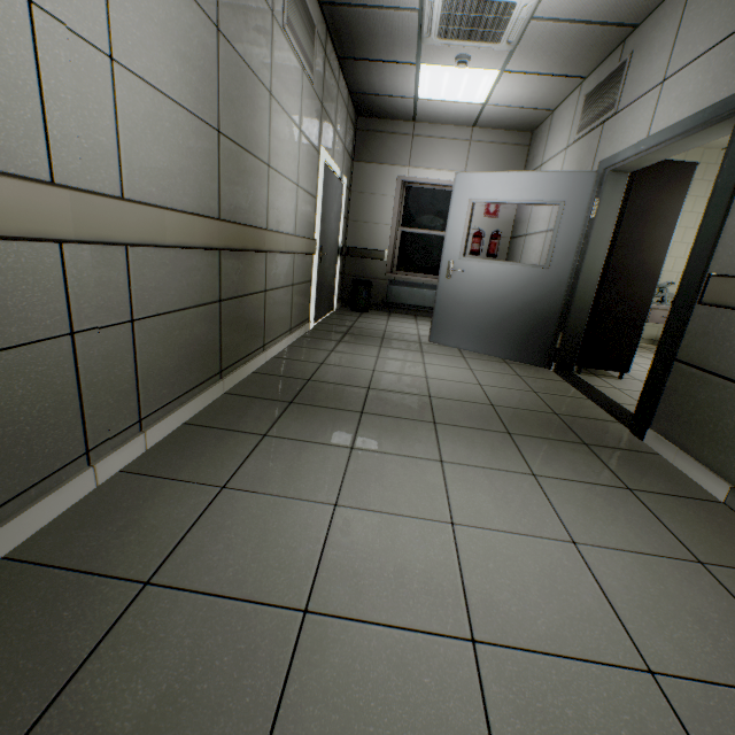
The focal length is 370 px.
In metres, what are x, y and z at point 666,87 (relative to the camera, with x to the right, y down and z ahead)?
(2.34, -2.19, 2.88)

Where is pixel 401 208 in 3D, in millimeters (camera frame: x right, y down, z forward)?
(636, -2986, 6898)

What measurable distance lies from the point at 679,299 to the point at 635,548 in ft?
5.77

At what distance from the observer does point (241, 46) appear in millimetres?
2248

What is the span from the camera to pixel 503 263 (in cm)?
417

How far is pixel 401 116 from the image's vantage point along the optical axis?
614 cm

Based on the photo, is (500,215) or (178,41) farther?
(500,215)

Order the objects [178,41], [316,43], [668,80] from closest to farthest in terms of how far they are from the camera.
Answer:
[178,41] < [668,80] < [316,43]

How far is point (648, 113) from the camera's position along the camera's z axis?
3066 millimetres

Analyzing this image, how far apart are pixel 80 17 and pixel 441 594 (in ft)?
7.35

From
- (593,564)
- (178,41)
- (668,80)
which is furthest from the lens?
(668,80)

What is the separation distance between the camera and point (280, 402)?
8.35ft

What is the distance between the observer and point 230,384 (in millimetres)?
2680

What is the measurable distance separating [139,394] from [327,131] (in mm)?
4215

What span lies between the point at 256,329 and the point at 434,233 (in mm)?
4919

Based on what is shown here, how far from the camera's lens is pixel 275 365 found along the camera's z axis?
3301 millimetres

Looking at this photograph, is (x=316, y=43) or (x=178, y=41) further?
(x=316, y=43)

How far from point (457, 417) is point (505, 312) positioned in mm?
2144

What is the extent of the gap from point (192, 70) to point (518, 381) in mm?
3401

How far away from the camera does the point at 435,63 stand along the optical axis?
4383 mm

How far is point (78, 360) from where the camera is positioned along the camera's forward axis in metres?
1.38

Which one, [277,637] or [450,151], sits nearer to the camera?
[277,637]

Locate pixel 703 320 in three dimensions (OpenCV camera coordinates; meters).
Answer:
(2.04, -0.28, 2.24)
